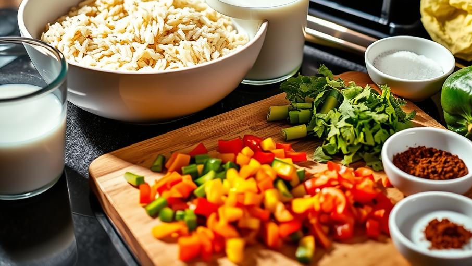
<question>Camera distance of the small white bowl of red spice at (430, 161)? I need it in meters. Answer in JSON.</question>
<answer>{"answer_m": 0.970}</answer>
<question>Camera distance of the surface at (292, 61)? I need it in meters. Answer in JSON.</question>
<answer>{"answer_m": 1.111}</answer>
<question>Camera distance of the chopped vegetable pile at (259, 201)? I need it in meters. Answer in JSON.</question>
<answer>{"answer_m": 0.936}</answer>
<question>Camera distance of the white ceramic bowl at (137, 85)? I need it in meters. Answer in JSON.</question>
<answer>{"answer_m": 0.994}</answer>
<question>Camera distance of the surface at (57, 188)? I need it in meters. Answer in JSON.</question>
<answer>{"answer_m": 1.003}</answer>
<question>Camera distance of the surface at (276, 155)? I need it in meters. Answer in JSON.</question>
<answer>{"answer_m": 0.989}</answer>
